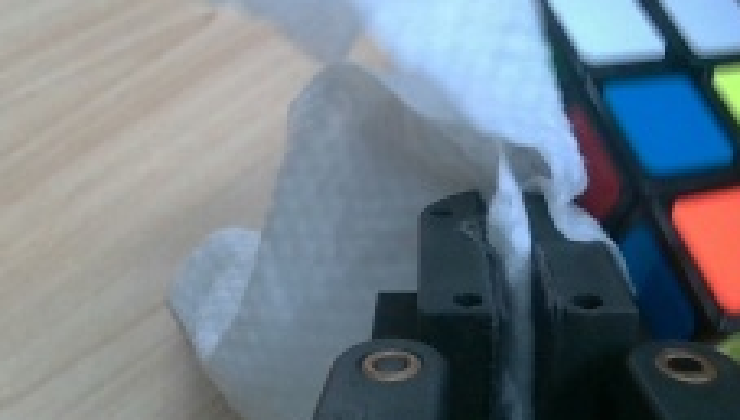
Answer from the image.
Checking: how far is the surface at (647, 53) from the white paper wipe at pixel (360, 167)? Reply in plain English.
I'd say 4.4 cm.
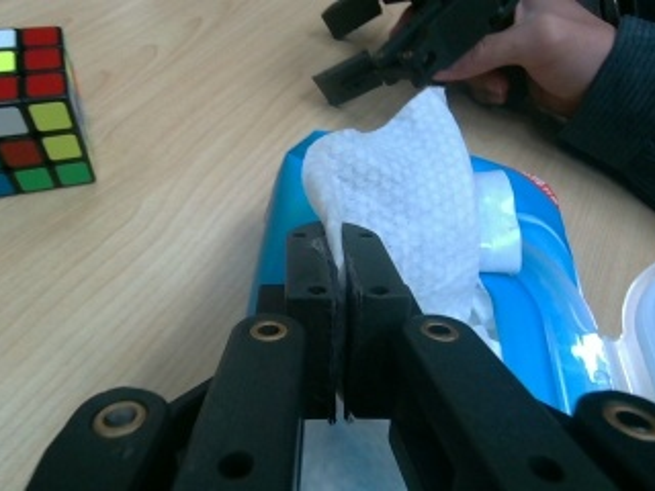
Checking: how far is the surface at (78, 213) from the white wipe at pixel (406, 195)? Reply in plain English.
I'd say 17.4 cm.
